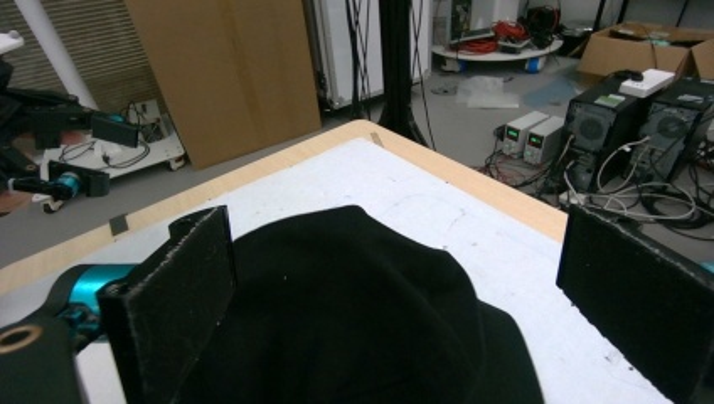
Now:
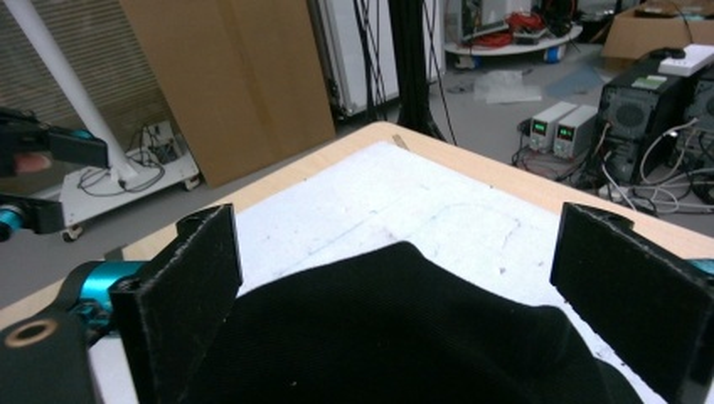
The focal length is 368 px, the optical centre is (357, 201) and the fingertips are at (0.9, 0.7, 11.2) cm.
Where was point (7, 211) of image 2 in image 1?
[69, 177]
